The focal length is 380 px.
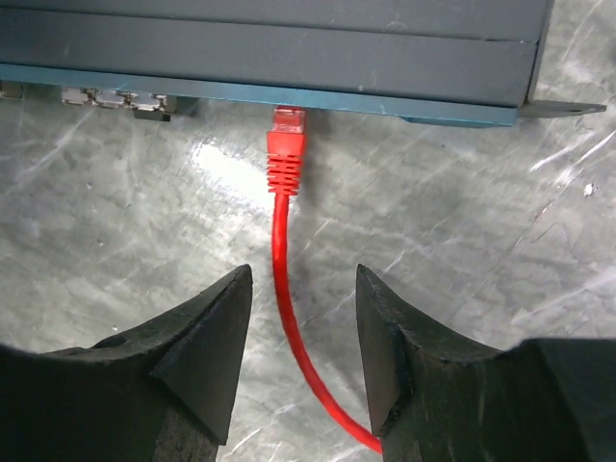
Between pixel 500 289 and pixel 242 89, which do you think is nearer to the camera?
pixel 242 89

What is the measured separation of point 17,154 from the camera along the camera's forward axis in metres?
0.173

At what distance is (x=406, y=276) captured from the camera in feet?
0.523

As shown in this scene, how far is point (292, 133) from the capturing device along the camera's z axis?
0.131 metres

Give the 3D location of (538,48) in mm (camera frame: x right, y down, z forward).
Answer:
(57, -46, 96)

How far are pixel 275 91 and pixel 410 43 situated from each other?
3.9 cm

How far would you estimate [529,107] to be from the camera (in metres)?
0.102

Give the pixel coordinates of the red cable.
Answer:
(278, 240)

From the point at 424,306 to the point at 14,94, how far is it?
0.659 ft

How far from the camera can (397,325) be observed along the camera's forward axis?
0.285ft

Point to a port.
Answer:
(289,108)

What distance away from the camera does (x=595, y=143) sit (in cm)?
13.7

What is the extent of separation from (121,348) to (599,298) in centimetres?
17.0

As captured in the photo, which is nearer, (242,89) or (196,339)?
(196,339)

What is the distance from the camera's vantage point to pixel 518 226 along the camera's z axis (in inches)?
5.83

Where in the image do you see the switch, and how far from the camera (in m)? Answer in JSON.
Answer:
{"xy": [289, 47], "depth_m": 0.104}

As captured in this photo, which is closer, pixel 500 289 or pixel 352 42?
pixel 352 42

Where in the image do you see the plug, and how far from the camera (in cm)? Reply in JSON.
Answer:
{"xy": [286, 144], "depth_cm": 13.2}

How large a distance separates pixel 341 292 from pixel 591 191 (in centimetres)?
10.5

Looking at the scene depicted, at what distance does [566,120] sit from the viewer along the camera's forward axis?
0.137 metres

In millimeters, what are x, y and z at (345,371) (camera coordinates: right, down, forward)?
(14, 65, 174)
